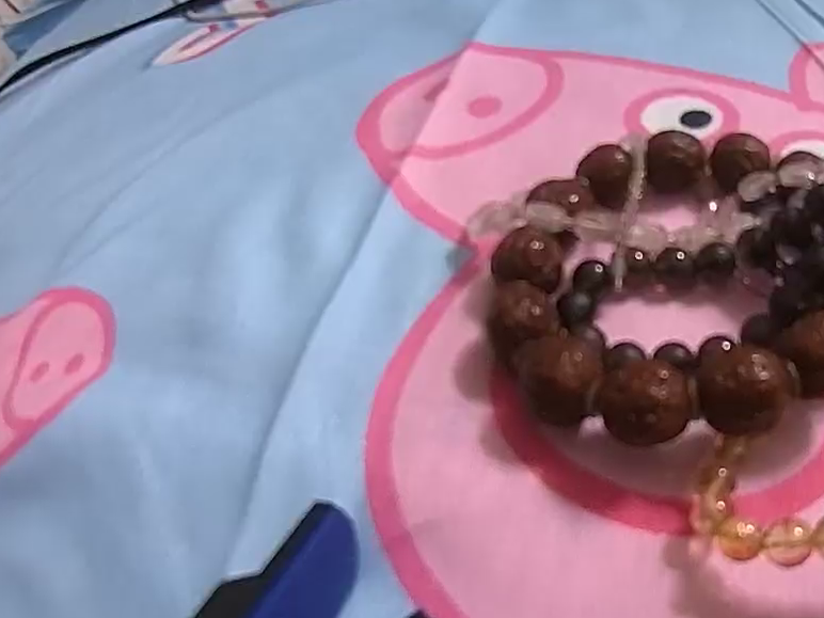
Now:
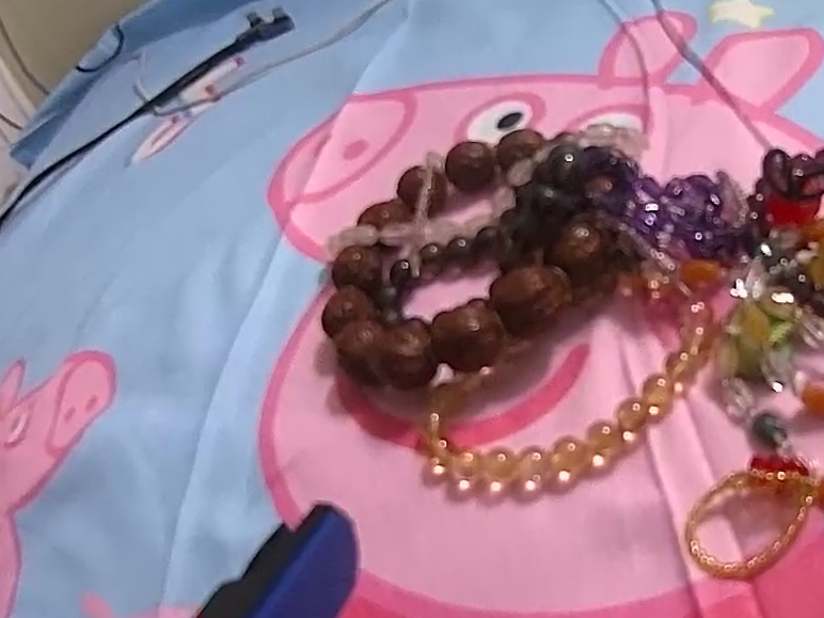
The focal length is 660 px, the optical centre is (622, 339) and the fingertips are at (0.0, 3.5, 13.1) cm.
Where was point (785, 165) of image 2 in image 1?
out of view
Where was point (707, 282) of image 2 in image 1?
out of view
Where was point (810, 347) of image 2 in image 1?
out of view
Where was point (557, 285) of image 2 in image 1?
out of view
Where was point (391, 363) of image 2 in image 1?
[640, 410]
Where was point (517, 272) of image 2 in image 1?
[817, 317]
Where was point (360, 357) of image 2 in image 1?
[572, 388]
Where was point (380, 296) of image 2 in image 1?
[567, 305]
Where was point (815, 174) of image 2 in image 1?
out of view
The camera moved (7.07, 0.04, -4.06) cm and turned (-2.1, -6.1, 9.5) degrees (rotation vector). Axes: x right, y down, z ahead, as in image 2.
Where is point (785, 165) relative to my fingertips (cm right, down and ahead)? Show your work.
In image 1: out of view, so can't triangulate
Depth: about 16.4 cm
Right of the camera: about 4.2 cm
Down from the camera: about -4.5 cm
Offset = (right, down, depth) - fingertips = (4.2, -4.5, 16.4) - (0.0, 3.5, 13.1) = (4.2, -8.0, 3.3) cm
Between the fingers? no
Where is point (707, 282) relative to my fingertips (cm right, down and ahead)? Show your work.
In image 1: out of view, so can't triangulate
Depth: about 15.7 cm
Right of the camera = (x - centre x) * depth / focal length = (707 - 622) * 15.7 / 660 = 2.0 cm
Down from the camera = (y - centre y) * depth / focal length = (282 - 339) * 15.7 / 660 = -1.4 cm
Offset = (right, down, depth) - fingertips = (2.0, -1.4, 15.7) - (0.0, 3.5, 13.1) = (2.0, -4.9, 2.6) cm
Between the fingers? no
